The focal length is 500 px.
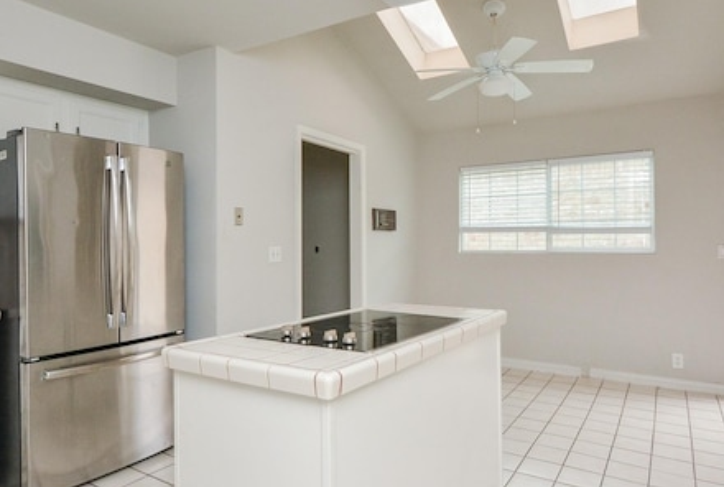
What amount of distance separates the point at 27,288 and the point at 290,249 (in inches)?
68.4

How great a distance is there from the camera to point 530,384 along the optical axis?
14.6 feet

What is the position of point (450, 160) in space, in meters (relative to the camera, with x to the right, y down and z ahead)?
(0.95, -0.89, 5.41)

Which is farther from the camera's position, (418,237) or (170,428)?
(418,237)

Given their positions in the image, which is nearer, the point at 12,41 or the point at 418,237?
the point at 12,41

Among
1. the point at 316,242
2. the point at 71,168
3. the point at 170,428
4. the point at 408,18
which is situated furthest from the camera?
the point at 316,242

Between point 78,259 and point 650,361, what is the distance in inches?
177

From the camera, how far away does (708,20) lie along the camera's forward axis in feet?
11.4

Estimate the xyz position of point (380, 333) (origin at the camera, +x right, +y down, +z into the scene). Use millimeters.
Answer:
(65, 313, 1714)

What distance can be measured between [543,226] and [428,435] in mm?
3690

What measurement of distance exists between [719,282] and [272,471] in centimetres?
419

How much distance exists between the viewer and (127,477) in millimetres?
2656

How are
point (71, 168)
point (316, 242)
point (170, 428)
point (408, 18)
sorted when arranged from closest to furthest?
point (71, 168) → point (170, 428) → point (408, 18) → point (316, 242)

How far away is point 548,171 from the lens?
4.87 meters

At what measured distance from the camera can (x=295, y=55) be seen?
385cm

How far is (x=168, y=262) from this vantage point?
2989 millimetres

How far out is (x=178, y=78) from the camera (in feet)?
11.2

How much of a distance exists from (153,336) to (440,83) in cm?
331

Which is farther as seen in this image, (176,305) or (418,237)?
(418,237)

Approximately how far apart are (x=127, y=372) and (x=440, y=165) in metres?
3.82

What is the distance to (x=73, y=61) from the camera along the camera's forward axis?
2852 mm

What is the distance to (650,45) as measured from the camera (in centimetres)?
376

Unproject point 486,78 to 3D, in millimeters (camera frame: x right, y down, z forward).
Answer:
(739, -982, 3016)
